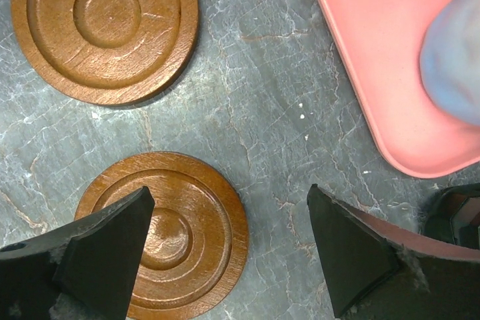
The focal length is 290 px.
gap between jaw tips and the brown coaster located at (x=107, y=48)? Tell me briefly.
Close to 0.115 m.
Check the distance from my fingertips to the pink tray located at (x=431, y=145). Tell me briefly.
approx 0.136 m
